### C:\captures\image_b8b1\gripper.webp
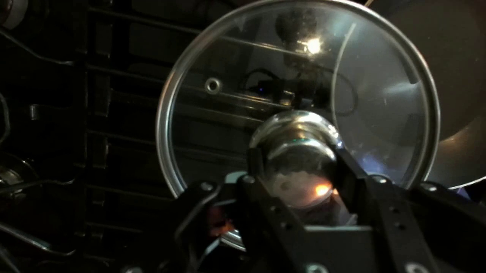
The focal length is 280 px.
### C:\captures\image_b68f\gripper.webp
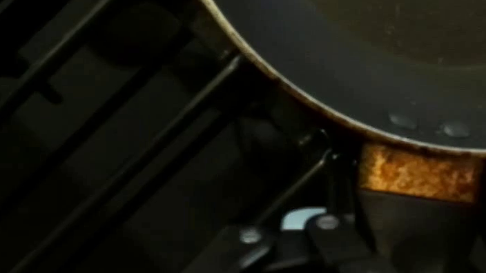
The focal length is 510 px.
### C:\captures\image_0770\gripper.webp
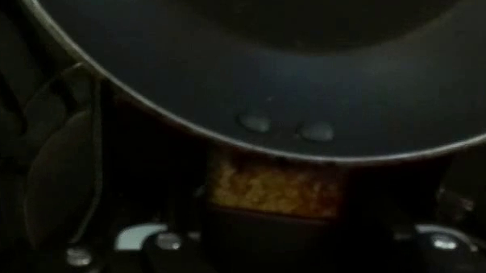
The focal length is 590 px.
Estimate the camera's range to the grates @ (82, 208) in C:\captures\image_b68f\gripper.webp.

20.6 centimeters

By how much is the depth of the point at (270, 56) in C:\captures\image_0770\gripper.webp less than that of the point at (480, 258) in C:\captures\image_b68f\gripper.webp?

3.2 centimeters

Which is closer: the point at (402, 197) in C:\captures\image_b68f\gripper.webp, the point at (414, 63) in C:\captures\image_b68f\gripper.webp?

the point at (402, 197) in C:\captures\image_b68f\gripper.webp

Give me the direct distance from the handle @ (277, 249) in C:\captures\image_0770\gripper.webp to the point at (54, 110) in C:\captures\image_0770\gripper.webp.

13.4 centimeters

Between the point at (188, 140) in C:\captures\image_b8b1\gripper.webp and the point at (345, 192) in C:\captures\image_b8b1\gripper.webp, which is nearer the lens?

the point at (345, 192) in C:\captures\image_b8b1\gripper.webp

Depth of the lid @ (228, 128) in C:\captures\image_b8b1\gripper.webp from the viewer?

20.9 centimeters

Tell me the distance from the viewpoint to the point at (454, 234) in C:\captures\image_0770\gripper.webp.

13.5 centimeters

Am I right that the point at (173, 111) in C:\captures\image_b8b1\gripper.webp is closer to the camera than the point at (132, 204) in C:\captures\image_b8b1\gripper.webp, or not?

yes

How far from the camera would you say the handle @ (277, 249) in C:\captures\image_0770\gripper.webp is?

15.5 centimeters

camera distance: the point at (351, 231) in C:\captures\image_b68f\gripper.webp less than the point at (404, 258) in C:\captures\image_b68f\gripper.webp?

yes

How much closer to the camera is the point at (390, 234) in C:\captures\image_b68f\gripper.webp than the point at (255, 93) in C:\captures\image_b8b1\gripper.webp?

4.7 centimeters

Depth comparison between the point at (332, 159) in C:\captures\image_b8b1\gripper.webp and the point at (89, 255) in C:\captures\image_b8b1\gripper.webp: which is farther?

the point at (89, 255) in C:\captures\image_b8b1\gripper.webp

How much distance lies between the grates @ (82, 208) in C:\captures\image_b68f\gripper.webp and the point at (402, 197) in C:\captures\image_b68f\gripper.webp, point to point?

12.4 centimeters

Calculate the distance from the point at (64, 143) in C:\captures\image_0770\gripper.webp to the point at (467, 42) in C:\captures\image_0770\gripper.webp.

13.4 centimeters

